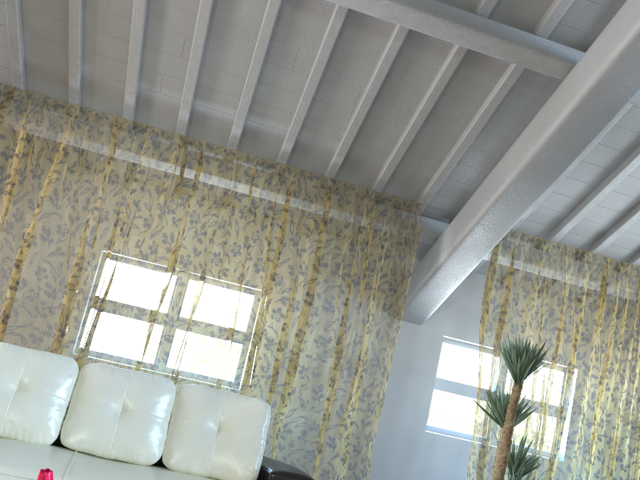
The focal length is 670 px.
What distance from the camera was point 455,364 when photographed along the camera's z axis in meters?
6.70

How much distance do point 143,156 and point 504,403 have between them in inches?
321

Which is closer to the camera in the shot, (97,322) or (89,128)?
(89,128)

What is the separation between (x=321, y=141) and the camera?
215 inches

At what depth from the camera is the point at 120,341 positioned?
10619 millimetres

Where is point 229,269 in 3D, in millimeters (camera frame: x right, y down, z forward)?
(-1505, 496, 11115)

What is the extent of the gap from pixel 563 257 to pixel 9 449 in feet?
35.9

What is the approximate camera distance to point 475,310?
6651 millimetres

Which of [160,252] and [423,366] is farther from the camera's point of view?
[160,252]

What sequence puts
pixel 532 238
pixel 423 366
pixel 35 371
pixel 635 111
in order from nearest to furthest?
pixel 35 371 < pixel 635 111 < pixel 423 366 < pixel 532 238

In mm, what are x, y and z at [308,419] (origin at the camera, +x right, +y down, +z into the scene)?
(-182, 2885, 10743)

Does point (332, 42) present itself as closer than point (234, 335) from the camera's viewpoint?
Yes

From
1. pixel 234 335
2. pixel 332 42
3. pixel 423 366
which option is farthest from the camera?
pixel 234 335

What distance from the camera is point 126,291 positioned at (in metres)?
10.8

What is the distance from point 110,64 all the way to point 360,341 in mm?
6958

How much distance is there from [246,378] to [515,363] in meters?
10.5

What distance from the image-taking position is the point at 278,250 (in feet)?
52.1

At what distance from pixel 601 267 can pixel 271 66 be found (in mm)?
9383

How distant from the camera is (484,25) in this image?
168 inches

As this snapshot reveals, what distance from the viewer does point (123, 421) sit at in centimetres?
317

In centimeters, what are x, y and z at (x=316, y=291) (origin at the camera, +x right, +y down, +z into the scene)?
(-5, 86, 1130)

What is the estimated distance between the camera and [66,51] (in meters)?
4.98

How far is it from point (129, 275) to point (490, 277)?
930cm
